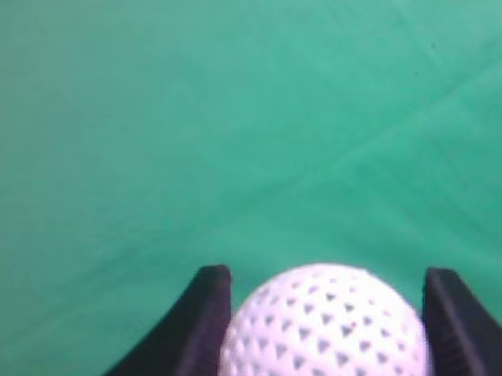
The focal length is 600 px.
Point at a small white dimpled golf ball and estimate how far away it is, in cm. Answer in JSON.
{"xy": [326, 372], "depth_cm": 9.5}
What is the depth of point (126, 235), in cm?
30.0
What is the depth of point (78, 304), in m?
0.297
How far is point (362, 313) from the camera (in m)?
0.099
